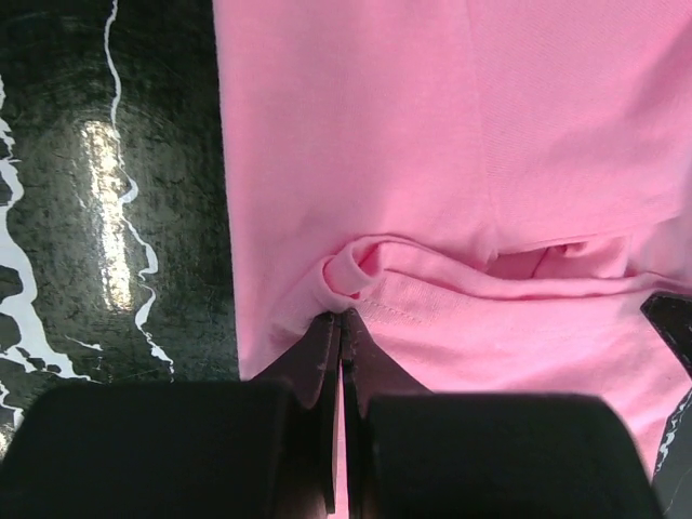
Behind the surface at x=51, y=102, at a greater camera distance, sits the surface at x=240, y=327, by 1.6 in.
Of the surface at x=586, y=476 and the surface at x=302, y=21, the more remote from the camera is the surface at x=302, y=21.
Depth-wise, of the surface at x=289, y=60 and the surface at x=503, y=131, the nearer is the surface at x=289, y=60.
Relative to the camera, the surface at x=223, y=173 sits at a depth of 4.9 in.
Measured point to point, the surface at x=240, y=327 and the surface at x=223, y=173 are 2.1 in apart.
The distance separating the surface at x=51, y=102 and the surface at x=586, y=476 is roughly 5.3 in.
